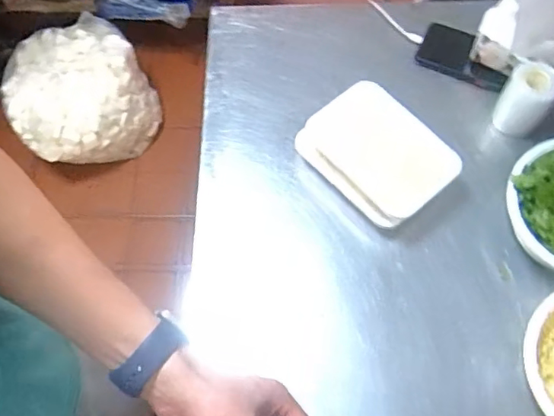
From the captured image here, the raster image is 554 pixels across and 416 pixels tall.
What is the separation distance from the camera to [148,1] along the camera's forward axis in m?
1.573

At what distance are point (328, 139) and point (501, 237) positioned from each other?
23.6 centimetres

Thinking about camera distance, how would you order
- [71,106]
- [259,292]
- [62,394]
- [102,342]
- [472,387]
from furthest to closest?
[71,106] → [259,292] → [472,387] → [62,394] → [102,342]

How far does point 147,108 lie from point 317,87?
941 mm

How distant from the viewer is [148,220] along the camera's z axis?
157.2 centimetres

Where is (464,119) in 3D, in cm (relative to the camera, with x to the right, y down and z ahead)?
(25.5, -12.1, 74.0)

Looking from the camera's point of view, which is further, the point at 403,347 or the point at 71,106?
the point at 71,106

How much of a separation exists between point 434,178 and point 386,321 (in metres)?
0.171

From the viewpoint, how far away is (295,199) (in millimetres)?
678

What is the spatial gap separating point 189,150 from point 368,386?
3.791ft

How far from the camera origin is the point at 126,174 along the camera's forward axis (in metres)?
1.611

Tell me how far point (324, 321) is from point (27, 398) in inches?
12.76

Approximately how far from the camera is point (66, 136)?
1.451 meters

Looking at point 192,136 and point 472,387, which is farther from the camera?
point 192,136

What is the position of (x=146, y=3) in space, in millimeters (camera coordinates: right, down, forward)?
(-375, -588, 1573)

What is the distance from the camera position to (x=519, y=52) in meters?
0.685

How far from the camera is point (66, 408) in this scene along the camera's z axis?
0.435m

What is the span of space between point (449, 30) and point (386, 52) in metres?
0.101

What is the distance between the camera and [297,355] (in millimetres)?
608

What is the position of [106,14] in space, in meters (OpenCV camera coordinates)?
(-0.506, -0.573, 1.621)

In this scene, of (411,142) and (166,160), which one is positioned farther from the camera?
(166,160)

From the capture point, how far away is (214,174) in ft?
2.285

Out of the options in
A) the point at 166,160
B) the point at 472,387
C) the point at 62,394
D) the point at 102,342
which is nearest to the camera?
the point at 102,342
